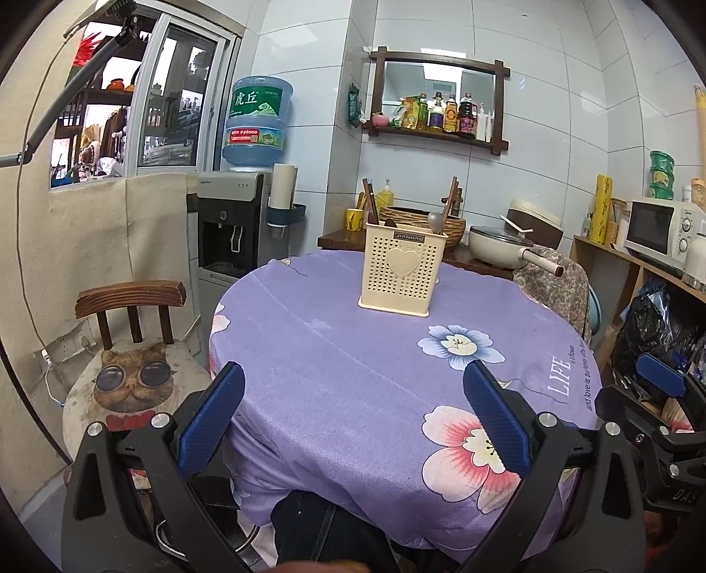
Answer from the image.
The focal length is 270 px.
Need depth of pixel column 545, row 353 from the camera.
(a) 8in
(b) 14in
(b)
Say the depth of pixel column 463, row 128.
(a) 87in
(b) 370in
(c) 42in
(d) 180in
(c)
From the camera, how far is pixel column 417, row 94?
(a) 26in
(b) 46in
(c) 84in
(b)
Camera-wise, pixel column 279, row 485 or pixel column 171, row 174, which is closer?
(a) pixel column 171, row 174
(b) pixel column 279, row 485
(b)
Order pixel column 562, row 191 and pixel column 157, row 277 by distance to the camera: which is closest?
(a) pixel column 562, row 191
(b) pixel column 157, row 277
(b)
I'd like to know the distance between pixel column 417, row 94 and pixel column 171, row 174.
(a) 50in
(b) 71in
(a)
